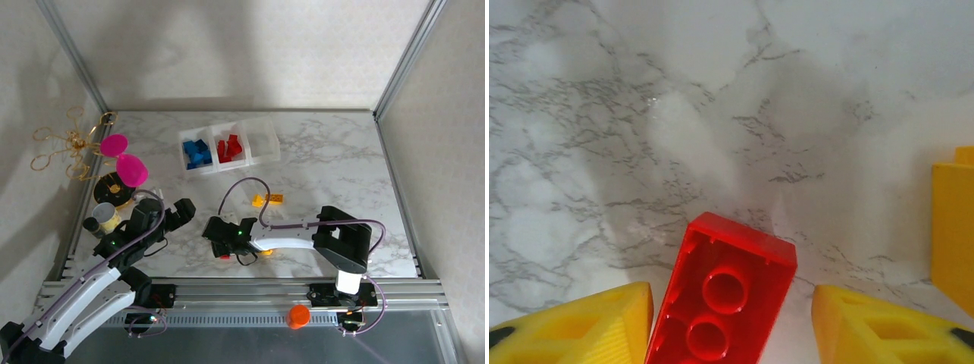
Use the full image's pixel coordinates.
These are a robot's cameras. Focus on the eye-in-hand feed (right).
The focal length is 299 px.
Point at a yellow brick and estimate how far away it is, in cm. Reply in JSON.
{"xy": [953, 228], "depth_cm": 8.1}
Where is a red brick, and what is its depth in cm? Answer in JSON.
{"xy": [731, 296], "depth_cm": 8.4}
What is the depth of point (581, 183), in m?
0.11
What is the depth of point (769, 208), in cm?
10.0
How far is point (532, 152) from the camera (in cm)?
11.4
